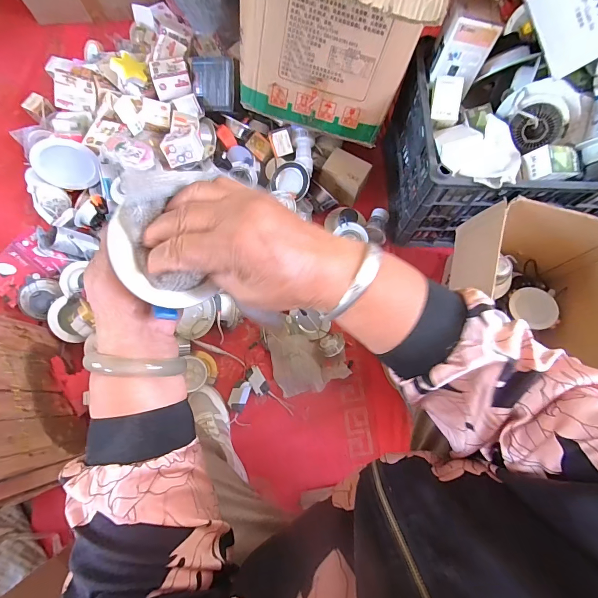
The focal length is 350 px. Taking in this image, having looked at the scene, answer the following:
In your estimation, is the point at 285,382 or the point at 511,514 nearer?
the point at 511,514

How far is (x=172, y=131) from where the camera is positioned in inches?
29.88

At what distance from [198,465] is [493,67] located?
0.88 meters

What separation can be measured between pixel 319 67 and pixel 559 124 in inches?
17.67

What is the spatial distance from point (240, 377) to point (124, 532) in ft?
1.82

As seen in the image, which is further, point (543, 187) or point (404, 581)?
point (543, 187)

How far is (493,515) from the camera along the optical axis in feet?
0.70

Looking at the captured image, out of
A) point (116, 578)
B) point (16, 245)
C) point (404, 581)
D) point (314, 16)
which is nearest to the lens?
point (404, 581)

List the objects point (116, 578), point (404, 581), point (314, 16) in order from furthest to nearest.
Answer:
point (314, 16)
point (116, 578)
point (404, 581)

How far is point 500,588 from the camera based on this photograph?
17.7cm

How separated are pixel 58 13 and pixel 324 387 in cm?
137.1

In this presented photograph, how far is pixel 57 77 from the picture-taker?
2.673 feet

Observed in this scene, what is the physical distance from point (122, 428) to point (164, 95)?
2.763 feet

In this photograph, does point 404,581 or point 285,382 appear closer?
point 404,581

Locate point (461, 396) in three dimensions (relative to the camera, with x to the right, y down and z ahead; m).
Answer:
(0.122, 0.073, 0.259)

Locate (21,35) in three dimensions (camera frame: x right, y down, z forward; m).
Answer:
(-0.880, -0.835, 1.097)

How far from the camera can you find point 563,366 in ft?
0.82

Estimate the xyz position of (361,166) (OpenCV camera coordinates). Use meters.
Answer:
(0.150, -0.320, 0.835)

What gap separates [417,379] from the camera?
0.26 m

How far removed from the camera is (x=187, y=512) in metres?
0.26

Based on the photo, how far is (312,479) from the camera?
2.481 feet

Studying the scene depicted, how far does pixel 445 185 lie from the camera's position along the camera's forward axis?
657 mm

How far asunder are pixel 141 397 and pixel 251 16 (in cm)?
70.9
